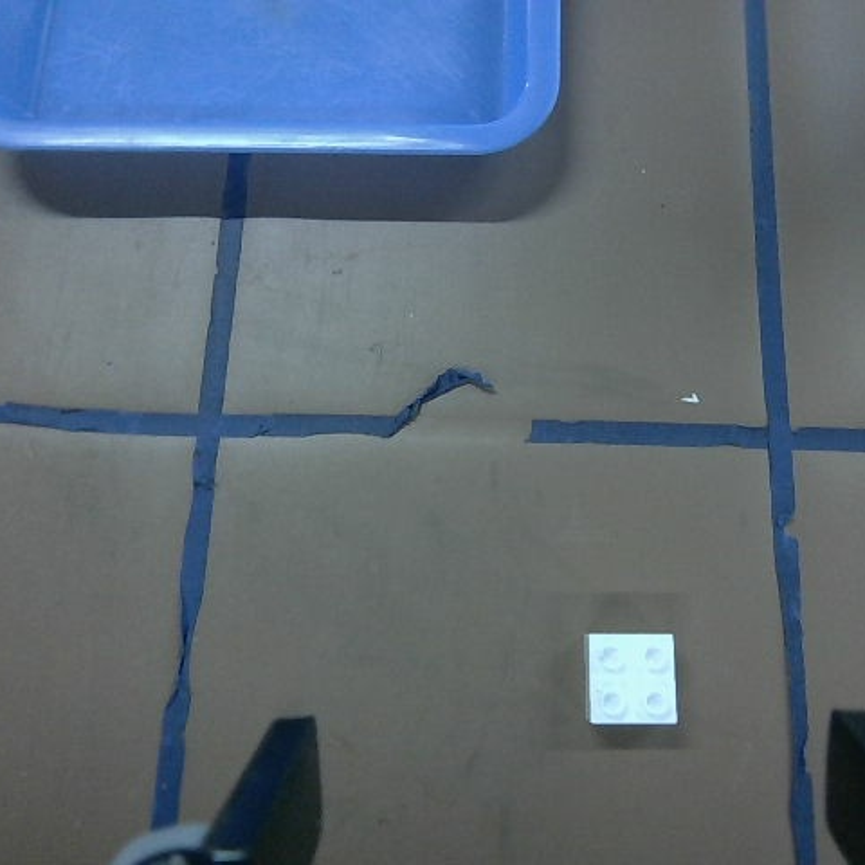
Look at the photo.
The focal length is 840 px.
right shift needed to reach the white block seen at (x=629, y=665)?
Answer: Yes.
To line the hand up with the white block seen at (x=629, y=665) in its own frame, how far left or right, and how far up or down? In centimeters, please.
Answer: 3.3 centimeters to the right; 4.5 centimeters down.
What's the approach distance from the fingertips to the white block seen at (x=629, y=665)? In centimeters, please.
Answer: Roughly 14.5 centimeters.
